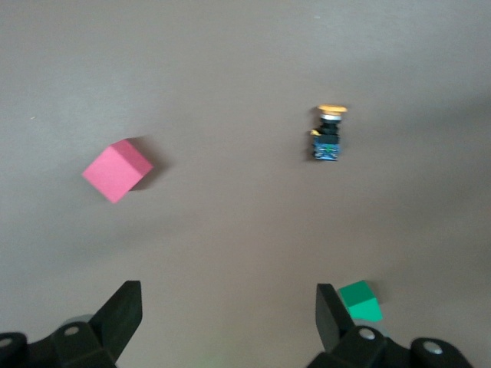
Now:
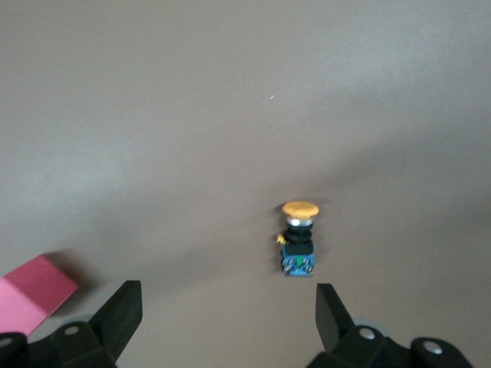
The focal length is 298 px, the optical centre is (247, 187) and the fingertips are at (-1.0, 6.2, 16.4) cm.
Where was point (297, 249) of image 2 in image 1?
[327, 139]
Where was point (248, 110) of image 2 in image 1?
[297, 27]
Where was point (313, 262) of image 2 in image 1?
[339, 151]
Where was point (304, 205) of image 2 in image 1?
[335, 106]
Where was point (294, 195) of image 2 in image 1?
[327, 99]
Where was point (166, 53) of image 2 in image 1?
out of view
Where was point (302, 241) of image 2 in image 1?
[332, 133]
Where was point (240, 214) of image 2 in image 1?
[284, 112]
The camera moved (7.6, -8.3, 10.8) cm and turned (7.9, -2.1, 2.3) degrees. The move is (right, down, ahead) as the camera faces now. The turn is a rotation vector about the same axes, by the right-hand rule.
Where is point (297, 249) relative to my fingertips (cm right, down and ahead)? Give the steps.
Same point in image 1: (327, 139)
Lens distortion: small
With the camera's turn undone = (327, 139) rotated by (-7.9, 2.1, -2.3) degrees = (337, 177)
Disparity in y = 177 − 249 = -72 px
Pixels from centre = 177 − 187 = -10 px
Depth = (focal length × move down − pixels from centre × move ahead) / disparity = (298 × (-8.3) − (-10) × 10.8) / (-72) = (-2473.4 − (-108)) / (-72) = -2365.4 / (-72) = 32.9 cm
Right of the camera = (x − centre x) × depth / focal length = (297 − 247) × 32.9 / 298 = 5.5 cm
Down from the camera = (y − centre y) × depth / focal length = (249 − 187) × 32.9 / 298 = 6.8 cm
From the fingertips = (right, down, depth) − fingertips = (5.5, 6.8, 32.9) − (-1.0, 6.2, 16.4) = (6.5, 0.6, 16.5) cm
Between the fingers? no
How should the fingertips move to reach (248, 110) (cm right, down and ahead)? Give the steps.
Same point in image 1: (297, 27)
Lens distortion: small
With the camera's turn undone = (297, 27) rotated by (-7.9, 2.1, -2.3) degrees = (300, 74)
Disparity in x = 300 − 248 = 52 px
Pixels from centre = 300 − 247 = 53 px
Depth = (focal length × move right − pixels from centre × move ahead) / disparity = (298 × 7.6 − 53 × 10.8) / 52 = (2264.8 − 572.4) / 52 = 1692.4 / 52 = 32.5 cm
Right of the camera = (x − centre x) × depth / focal length = (248 − 247) × 32.5 / 298 = 0.1 cm
Down from the camera = (y − centre y) × depth / focal length = (110 − 187) × 32.5 / 298 = -8.4 cm
From the fingertips = (right, down, depth) − fingertips = (0.1, -8.4, 32.5) − (-1.0, 6.2, 16.4) = (1.1, -14.6, 16.1) cm
Between the fingers? no
